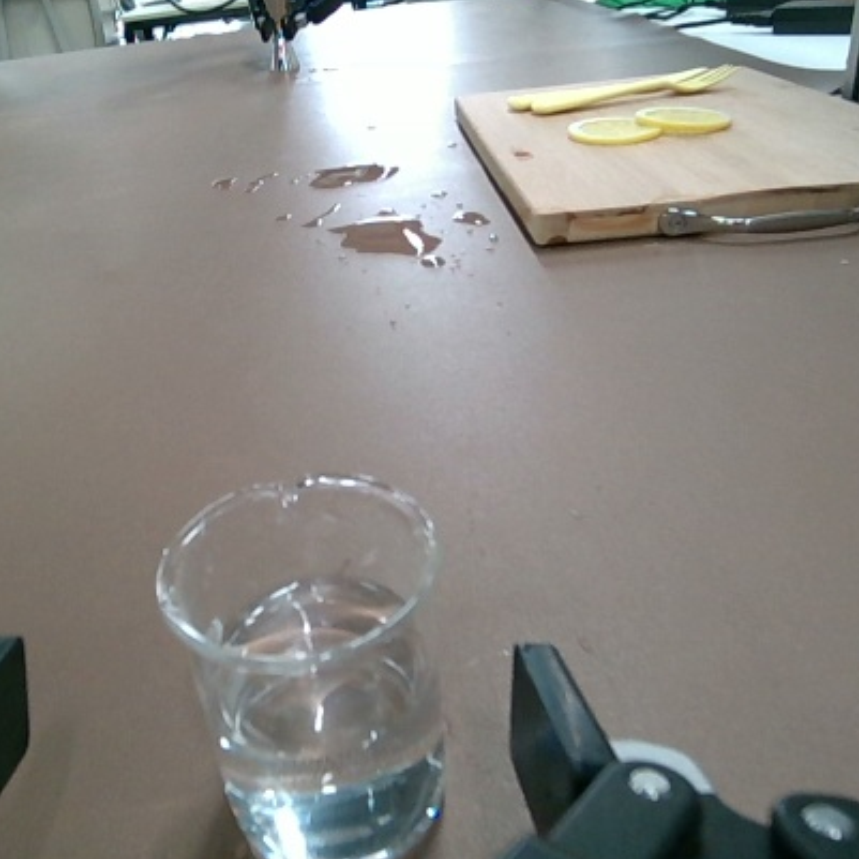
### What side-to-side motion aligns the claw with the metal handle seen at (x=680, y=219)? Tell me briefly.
My estimate is 182 millimetres right.

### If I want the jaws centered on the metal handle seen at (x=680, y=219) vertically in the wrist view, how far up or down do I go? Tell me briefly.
Around 98 millimetres up, I think.

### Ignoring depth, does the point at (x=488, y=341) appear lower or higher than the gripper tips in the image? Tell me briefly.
The point at (x=488, y=341) is higher in the image.

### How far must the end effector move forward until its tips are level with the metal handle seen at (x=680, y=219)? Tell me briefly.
Something like 247 millimetres.

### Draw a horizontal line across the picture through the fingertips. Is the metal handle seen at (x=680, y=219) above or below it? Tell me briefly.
The metal handle seen at (x=680, y=219) appears above the fingertips in the picture.

